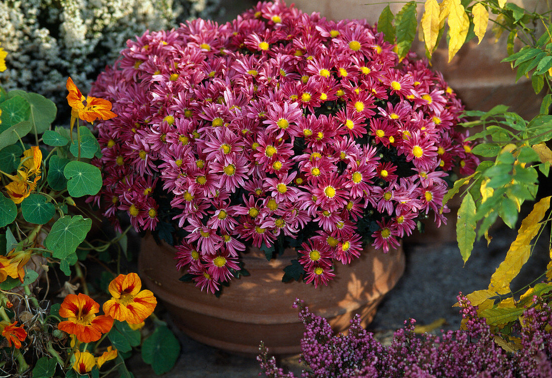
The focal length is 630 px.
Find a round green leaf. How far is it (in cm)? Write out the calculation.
Pixel: (82, 179)
Edge pixels: (64, 168), (99, 189)
Size in the image = √((99 − 64)² + (189 − 168)²) = 41 px
Real size ≈ 4.5 cm
Depth = focal length × real size ÷ size in the image = 630 × 4.5 ÷ 41 = 69.1 cm
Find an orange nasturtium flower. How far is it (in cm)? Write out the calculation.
Pixel: (25, 175)
Edge pixels: (14, 201), (38, 147)
Size in the image = √((38 − 14)² + (201 − 147)²) = 59 px
Real size ≈ 6.3 cm
Depth = focal length × real size ÷ size in the image = 630 × 6.3 ÷ 59 = 67.3 cm
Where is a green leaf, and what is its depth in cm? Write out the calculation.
Pixel: (465, 226)
Edge pixels: (464, 262), (467, 193)
Size in the image = √((467 − 464)² + (262 − 193)²) = 69 px
Real size ≈ 6.8 cm
Depth = focal length × real size ÷ size in the image = 630 × 6.8 ÷ 69 = 62.1 cm
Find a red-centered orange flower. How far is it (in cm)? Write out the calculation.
Pixel: (83, 318)
Edge pixels: (62, 302), (106, 333)
Size in the image = √((106 − 62)² + (333 − 302)²) = 54 px
Real size ≈ 5.6 cm
Depth = focal length × real size ÷ size in the image = 630 × 5.6 ÷ 54 = 65.3 cm
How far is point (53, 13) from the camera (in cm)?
99.4
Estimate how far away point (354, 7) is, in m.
0.96
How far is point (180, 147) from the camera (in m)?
0.70
